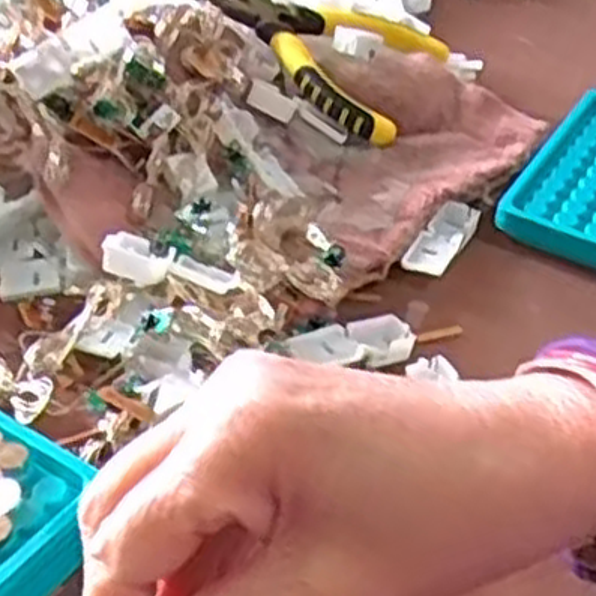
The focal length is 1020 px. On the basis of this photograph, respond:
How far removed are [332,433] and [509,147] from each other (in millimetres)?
349

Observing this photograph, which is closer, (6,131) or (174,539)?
(174,539)

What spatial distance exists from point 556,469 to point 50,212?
0.299m

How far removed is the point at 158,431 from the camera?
0.246 metres

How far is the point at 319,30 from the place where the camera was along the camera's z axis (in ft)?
1.899

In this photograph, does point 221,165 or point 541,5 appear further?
point 541,5

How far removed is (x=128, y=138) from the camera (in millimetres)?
473

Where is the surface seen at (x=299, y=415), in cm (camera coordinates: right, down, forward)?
(0.0, 2.5, 22.1)

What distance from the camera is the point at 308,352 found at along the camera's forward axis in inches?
16.37

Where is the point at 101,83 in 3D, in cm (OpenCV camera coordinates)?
(-9.2, -10.1, 48.9)

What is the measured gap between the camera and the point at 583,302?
0.466 metres

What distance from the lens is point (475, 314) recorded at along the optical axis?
1.493 feet

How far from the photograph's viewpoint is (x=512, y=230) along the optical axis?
48.9 cm

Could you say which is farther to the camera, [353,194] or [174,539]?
[353,194]

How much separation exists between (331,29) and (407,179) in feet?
0.394

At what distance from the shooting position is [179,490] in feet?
0.717

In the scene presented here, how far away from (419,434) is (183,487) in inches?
2.08

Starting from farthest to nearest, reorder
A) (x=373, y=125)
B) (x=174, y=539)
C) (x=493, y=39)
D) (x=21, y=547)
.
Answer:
(x=493, y=39)
(x=373, y=125)
(x=21, y=547)
(x=174, y=539)

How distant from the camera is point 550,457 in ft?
0.752

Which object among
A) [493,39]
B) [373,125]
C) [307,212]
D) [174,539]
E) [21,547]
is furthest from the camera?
[493,39]

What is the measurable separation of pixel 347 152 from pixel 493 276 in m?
0.108

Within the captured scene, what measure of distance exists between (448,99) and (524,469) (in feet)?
1.174

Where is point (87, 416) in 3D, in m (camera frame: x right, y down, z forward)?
(-0.081, 0.046, 0.399)
